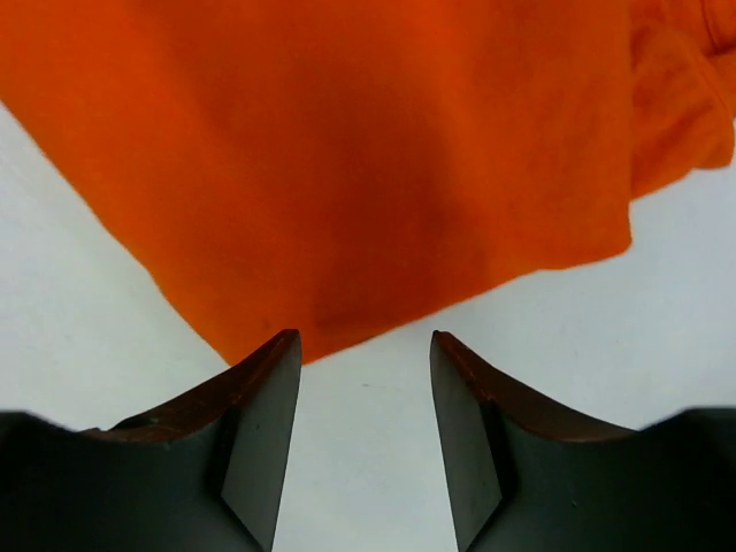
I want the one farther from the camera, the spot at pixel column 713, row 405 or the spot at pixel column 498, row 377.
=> The more distant is the spot at pixel column 713, row 405.
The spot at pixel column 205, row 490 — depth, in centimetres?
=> It's roughly 6.4 cm from the lens.
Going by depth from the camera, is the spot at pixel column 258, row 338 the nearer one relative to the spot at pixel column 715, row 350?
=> Yes
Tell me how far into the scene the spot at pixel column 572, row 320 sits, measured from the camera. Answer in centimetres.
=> 24.2 cm from the camera.
